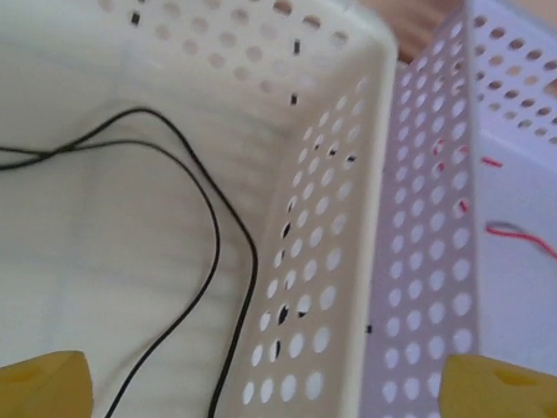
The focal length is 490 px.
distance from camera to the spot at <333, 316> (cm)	16
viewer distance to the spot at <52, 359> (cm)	8
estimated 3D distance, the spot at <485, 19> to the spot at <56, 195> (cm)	25
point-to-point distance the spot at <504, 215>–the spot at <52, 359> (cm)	32
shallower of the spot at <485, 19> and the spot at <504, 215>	spot at <485, 19>
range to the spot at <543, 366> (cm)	30
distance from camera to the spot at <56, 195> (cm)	20
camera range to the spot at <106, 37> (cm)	24
